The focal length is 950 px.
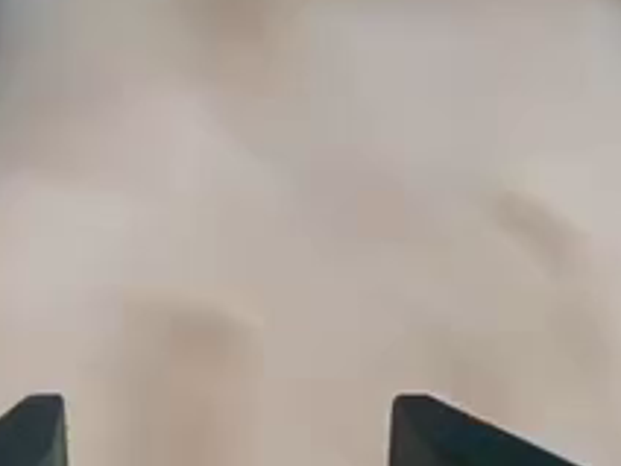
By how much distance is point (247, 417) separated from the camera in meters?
0.334

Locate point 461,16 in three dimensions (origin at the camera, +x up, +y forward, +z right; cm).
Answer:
(10.8, 49.8, 7.2)

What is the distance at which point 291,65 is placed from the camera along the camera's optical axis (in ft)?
1.471

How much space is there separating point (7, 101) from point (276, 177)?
12.0 centimetres

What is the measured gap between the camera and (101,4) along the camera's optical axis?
44.5cm

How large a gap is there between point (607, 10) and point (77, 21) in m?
0.275

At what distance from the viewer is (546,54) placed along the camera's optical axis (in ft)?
1.620

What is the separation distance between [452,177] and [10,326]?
20.2 cm

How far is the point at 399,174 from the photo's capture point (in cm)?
42.2

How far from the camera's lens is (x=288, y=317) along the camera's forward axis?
0.363 m

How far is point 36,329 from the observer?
0.333 meters

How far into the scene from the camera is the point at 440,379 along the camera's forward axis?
36.4 cm

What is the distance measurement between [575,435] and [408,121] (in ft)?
0.511

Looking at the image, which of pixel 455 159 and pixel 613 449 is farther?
pixel 455 159

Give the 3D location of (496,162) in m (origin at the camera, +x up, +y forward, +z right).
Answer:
(0.031, 0.440, 0.079)

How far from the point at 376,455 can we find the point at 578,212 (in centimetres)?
15.6

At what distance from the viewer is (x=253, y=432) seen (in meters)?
0.332

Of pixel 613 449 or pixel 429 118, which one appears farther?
pixel 429 118

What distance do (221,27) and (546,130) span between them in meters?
0.156

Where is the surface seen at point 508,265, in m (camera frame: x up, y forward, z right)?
(-0.013, 0.406, 0.077)
